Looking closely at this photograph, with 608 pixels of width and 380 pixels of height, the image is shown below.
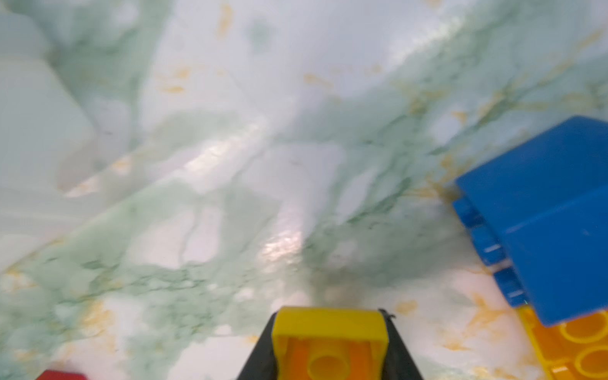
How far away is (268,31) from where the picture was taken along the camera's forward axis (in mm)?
80

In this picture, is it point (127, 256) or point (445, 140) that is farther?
point (127, 256)

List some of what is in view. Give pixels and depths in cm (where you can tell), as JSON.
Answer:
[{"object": "small yellow block", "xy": [329, 366]}, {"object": "blue block", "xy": [573, 214], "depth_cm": 5.2}]

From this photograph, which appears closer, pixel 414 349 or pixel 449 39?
pixel 449 39

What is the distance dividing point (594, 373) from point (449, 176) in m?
0.075

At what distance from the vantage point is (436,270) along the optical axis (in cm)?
10.0

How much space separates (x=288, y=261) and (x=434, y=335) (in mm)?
71

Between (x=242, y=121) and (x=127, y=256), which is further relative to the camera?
(x=127, y=256)

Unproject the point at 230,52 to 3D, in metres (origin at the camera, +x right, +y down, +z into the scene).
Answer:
(-0.024, -0.042, 0.085)

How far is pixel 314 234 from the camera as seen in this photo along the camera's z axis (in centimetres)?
10.5

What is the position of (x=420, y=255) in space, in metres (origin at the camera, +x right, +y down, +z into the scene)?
(0.046, 0.024, 0.099)

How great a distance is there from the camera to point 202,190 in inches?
4.27

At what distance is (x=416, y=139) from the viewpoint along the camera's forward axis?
0.271 ft

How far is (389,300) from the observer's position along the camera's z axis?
0.111m

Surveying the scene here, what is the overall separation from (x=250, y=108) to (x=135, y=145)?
5.2cm

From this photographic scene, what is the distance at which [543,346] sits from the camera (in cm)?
7.8

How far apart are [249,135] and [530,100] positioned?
9.0 centimetres

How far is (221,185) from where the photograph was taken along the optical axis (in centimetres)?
10.6
